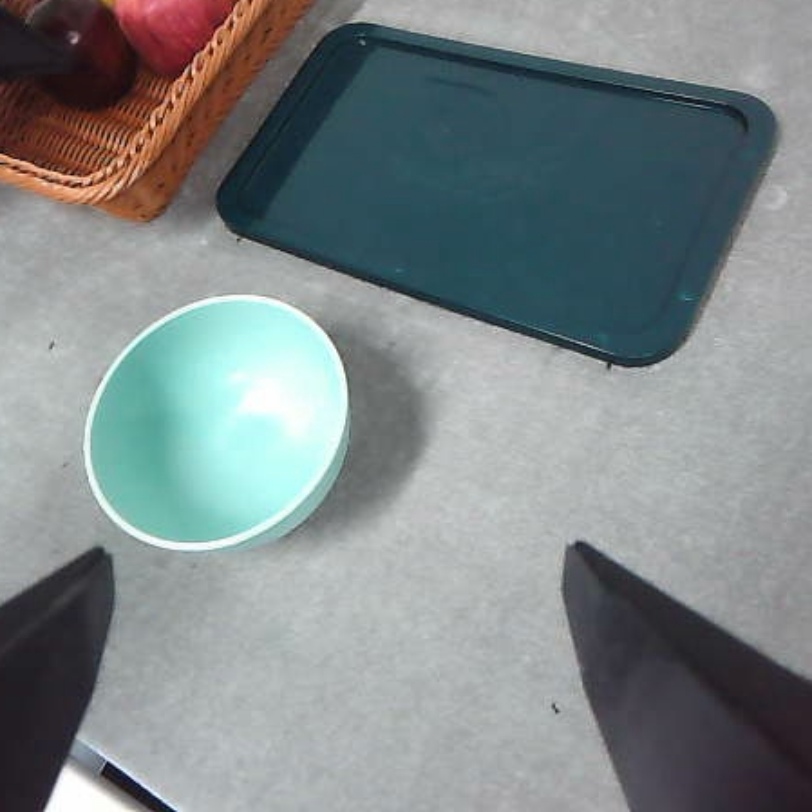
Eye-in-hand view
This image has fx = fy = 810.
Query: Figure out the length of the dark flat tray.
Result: Approx. 0.271 meters
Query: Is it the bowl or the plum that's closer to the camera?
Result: The bowl
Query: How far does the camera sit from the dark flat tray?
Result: Approx. 0.432 meters
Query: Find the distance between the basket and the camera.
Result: Approx. 0.520 meters
